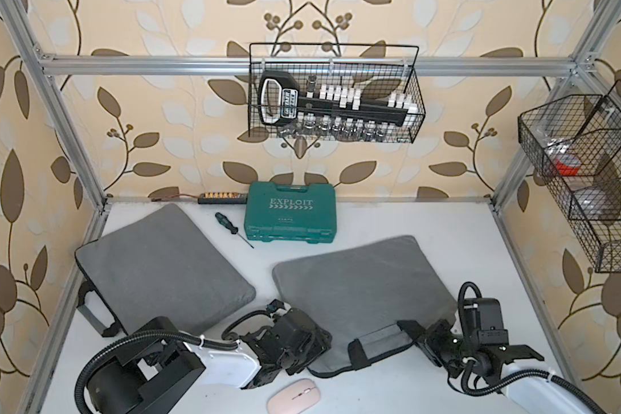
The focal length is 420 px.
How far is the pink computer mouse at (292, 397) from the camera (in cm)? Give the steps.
Real size ≈ 12.2 cm
Edge pixels: (266, 411), (319, 383)
Apparent size = √((319 − 266)² + (411 − 383)²) = 60 px
Distance from the camera = focal length × real size ÷ apparent size = 420 × 12.2 ÷ 60 = 85.4 cm
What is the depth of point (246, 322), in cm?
91.7
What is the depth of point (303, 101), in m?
0.857
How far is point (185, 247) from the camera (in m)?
1.097
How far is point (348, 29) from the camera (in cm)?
89.2
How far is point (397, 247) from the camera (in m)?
1.106
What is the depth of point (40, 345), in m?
0.992
